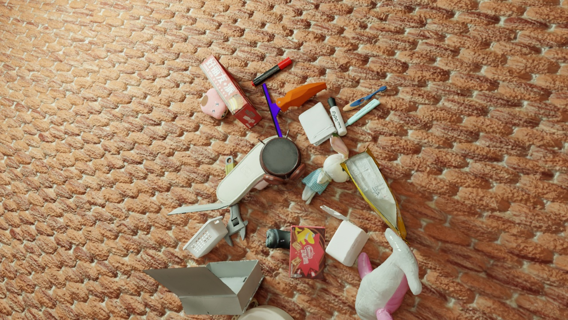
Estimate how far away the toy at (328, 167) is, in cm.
108.6
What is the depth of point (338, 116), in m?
1.143
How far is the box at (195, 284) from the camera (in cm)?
97.4
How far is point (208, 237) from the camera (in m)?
1.139
